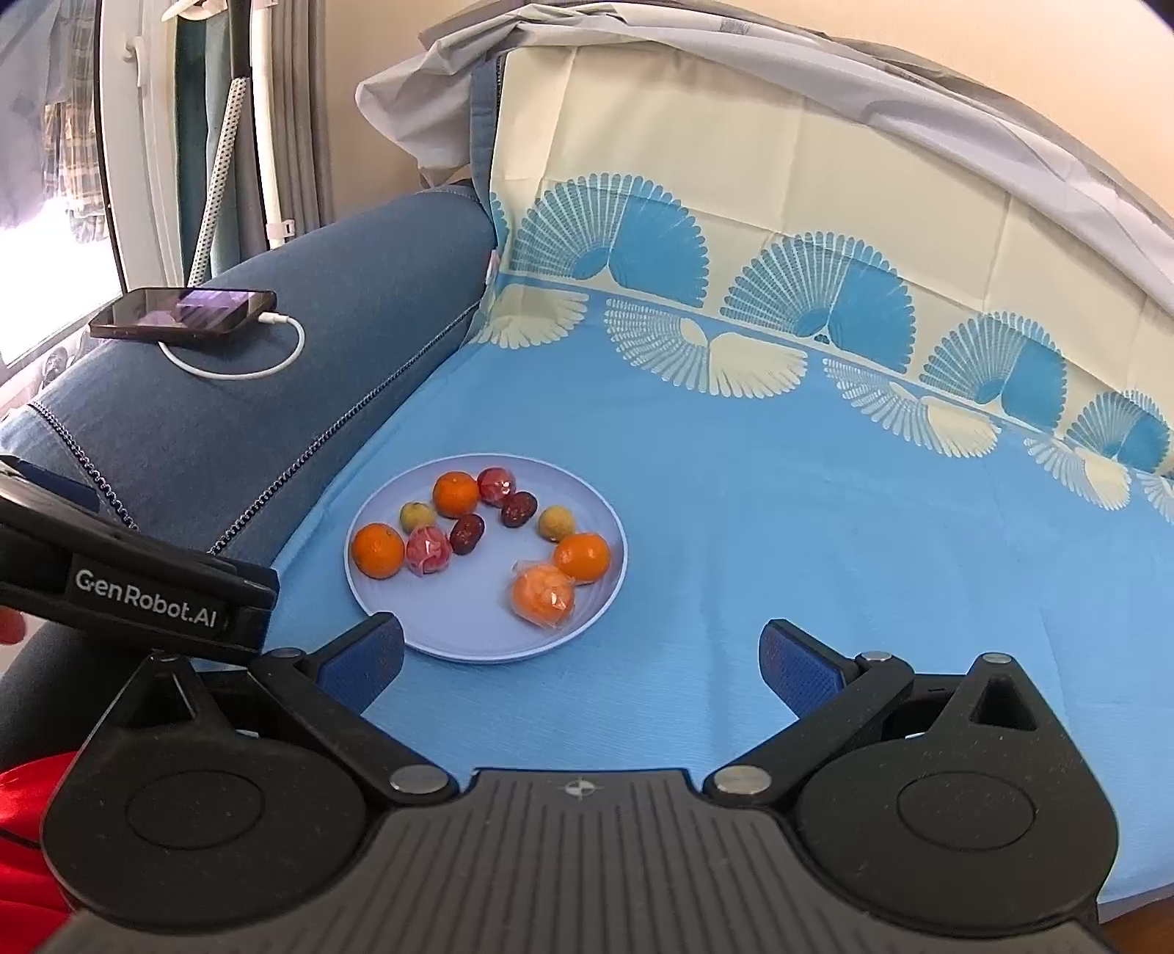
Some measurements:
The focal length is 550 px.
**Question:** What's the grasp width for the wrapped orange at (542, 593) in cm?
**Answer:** Something like 4 cm.

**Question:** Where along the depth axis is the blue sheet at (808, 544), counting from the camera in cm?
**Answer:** 44 cm.

